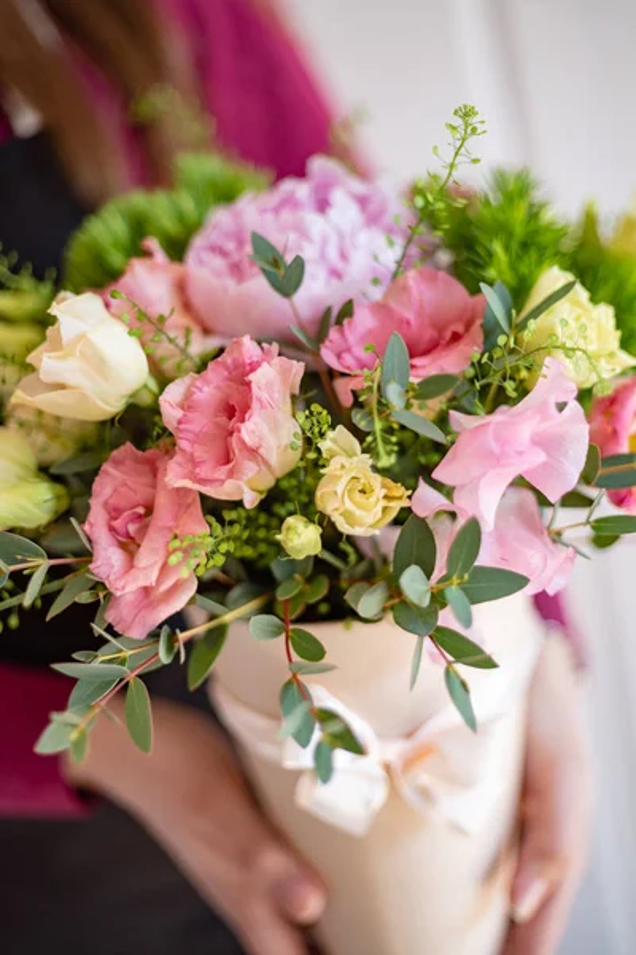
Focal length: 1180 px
gripper opening for the yellow lisianthus bud @ (358,495)	0.04 metres
distance from the cream rose @ (83,363) to the yellow lisianthus bud @ (358,495)	0.14 metres
the satin ribbon bow span	0.14 metres
